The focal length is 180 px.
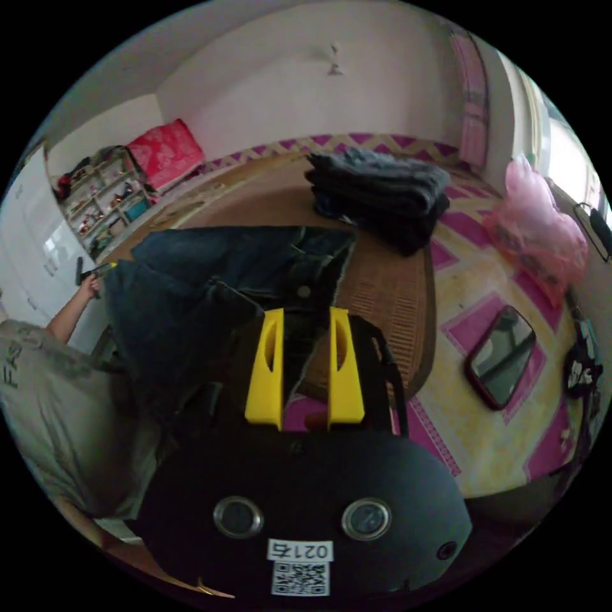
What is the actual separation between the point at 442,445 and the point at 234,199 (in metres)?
1.036

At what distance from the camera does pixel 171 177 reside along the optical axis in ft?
5.636

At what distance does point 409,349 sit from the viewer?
0.239 meters

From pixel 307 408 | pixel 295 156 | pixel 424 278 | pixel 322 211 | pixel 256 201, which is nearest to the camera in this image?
pixel 307 408

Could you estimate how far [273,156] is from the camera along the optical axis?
154.7 centimetres

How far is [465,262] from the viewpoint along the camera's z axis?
0.321m

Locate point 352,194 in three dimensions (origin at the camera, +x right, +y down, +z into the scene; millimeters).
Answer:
(107, -284, 386)

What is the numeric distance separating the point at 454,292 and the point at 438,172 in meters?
0.344

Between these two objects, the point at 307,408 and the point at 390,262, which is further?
the point at 390,262

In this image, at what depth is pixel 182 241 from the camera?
53.9cm

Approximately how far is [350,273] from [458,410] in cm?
29.0

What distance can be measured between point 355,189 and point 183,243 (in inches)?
22.48

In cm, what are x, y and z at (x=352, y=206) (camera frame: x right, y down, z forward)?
(11.4, -27.0, 42.1)

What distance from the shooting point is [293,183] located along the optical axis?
72.8cm

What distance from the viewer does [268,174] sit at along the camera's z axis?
945mm

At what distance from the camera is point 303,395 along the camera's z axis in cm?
22.5

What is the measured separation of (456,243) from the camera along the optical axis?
0.361 meters

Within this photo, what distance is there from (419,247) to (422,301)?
0.132 meters

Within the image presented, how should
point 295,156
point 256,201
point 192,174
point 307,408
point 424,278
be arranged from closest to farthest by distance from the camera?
point 307,408, point 424,278, point 256,201, point 295,156, point 192,174

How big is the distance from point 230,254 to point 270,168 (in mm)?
1120

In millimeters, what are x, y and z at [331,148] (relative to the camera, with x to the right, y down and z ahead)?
(235, -1625, 1387)

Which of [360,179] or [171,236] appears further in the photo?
[171,236]
